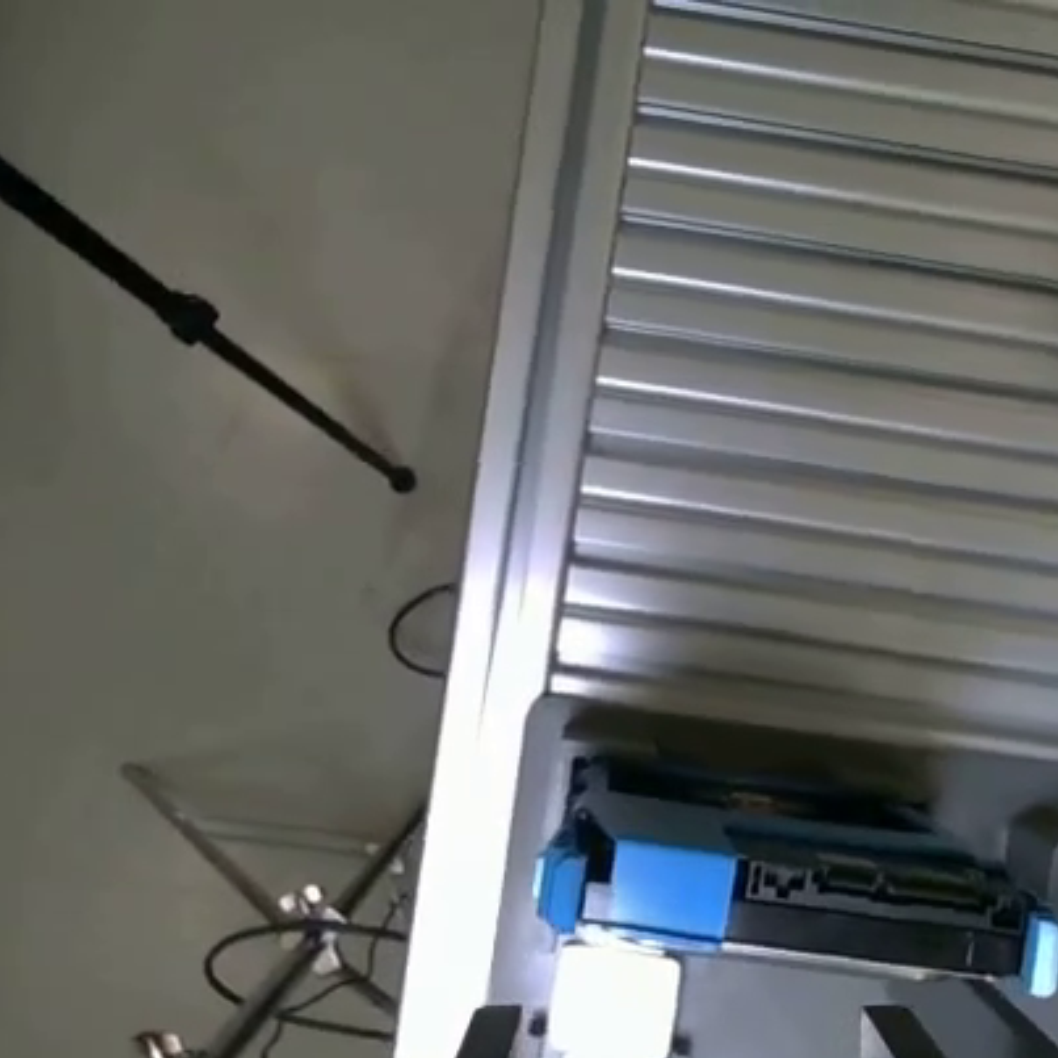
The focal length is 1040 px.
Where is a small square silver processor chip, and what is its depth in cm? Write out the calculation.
Location: (613, 1009)
Endpoints: (549, 1000), (677, 1017)
Span in pixels = sqrt((677 - 549)**2 + (1017 - 1000)**2) = 129 px
Physical span ~ 4.5 cm
Distance from the camera = focal length * physical span / span in pixels = 1040 * 4.5 / 129 = 36.3 cm
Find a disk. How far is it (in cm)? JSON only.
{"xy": [802, 891], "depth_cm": 22.2}
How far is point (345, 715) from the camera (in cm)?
121.7
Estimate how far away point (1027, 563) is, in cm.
37.6
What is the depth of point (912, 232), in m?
0.372
